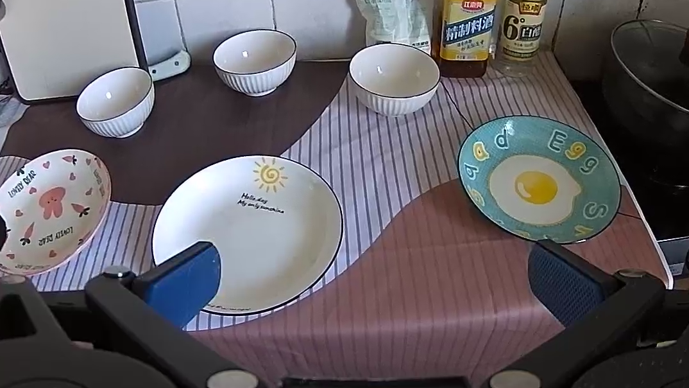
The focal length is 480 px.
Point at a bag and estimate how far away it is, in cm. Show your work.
Position in the image: (396, 10)
Edges: (366, 23), (422, 9)
Size in the image = √((422 - 366)² + (23 - 9)²) = 58 px
Actual size ≈ 8.5 cm
Distance from the camera = focal length · actual size / size in the image = 480 · 8.5 / 58 = 70.3 cm
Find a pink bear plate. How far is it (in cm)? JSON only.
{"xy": [52, 207], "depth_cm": 50.7}
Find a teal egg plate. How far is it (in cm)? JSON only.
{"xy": [540, 188], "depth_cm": 53.8}
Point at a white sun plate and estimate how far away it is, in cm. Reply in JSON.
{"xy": [251, 233], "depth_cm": 49.8}
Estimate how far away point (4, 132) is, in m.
0.614
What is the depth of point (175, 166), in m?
0.572
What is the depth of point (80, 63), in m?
0.642
